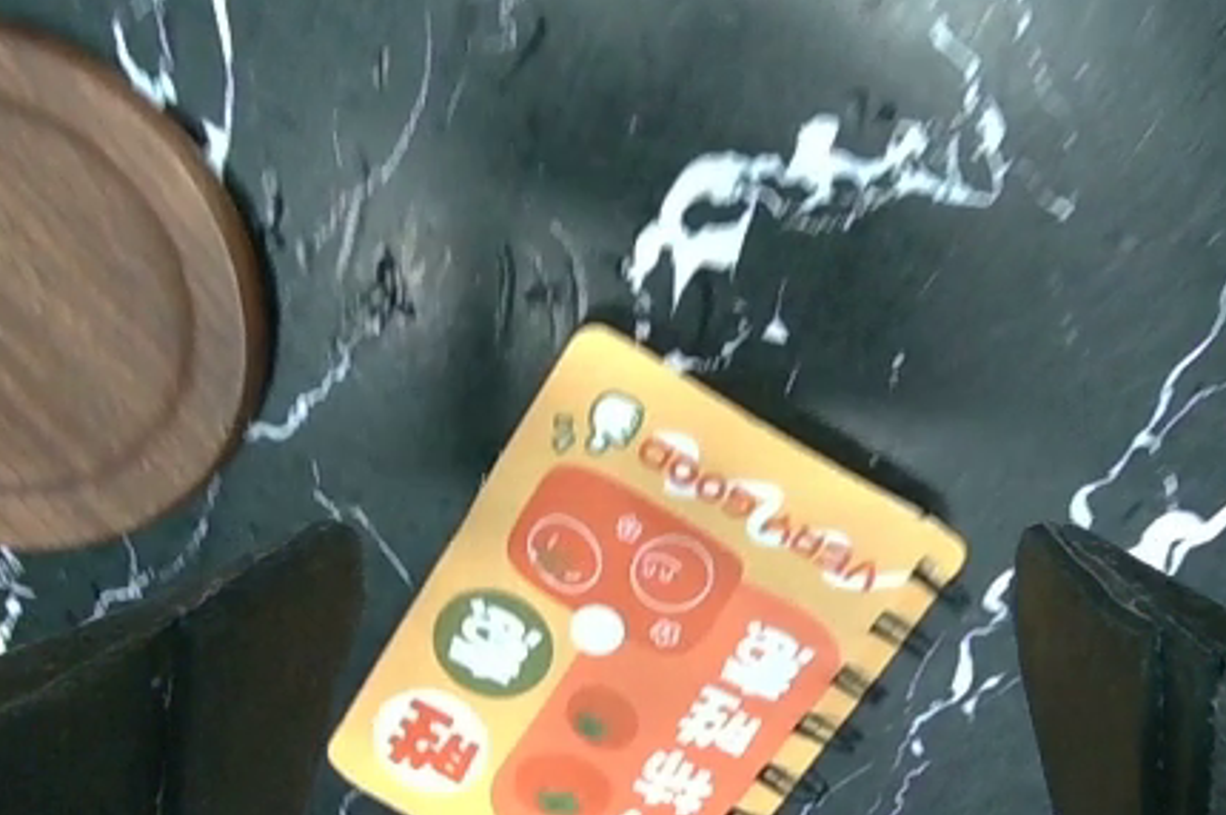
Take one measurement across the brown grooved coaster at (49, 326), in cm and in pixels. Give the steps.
True size ≈ 8.6 cm
Edge pixels: (49, 41), (49, 545)
Apparent size = 545 - 41 = 504 px
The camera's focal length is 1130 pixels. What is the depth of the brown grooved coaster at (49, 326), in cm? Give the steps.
Distance from the camera = focal length × true size / apparent size = 1130 × 8.6 / 504 = 19.3 cm
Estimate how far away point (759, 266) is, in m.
0.19
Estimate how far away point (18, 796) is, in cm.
7.5
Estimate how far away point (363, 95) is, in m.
0.18
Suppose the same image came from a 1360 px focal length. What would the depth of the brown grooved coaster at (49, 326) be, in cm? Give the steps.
Distance from the camera = focal length × true size / apparent size = 1360 × 8.6 / 504 = 23.2 cm
